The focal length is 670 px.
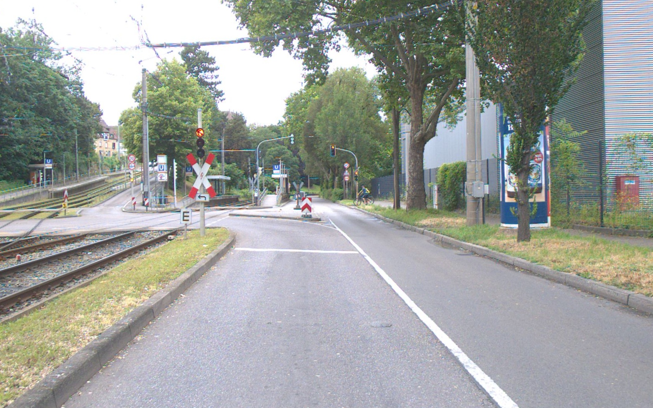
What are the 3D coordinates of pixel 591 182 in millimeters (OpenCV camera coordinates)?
(9330, -735, 23722)

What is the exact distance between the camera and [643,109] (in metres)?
26.7

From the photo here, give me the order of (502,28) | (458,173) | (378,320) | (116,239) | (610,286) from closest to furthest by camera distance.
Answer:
(378,320) < (610,286) < (502,28) < (116,239) < (458,173)

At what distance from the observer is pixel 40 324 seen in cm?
692

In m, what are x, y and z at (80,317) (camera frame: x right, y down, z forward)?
(-2.60, 1.14, 7.07)

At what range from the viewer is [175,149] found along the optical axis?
227ft

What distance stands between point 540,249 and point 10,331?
36.8 ft

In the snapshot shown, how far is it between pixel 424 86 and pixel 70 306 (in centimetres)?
2671

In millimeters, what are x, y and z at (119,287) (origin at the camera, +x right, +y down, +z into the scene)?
(-2821, 1088, 9125)

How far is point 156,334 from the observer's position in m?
6.74

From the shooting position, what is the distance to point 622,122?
26645 millimetres

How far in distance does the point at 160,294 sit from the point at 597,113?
2347 cm

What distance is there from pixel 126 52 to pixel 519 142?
44.4 feet

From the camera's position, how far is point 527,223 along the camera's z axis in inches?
731

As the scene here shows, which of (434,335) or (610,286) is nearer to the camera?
(434,335)

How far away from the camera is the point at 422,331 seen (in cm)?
735

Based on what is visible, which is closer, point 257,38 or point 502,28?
point 502,28

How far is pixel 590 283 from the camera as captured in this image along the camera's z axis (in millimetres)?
10675

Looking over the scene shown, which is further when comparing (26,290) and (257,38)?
(257,38)

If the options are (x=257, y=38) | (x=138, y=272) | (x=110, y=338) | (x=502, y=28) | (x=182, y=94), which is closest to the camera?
(x=110, y=338)

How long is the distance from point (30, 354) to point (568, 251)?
1145cm

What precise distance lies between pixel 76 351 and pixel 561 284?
27.0ft

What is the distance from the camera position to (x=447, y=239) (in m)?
20.9
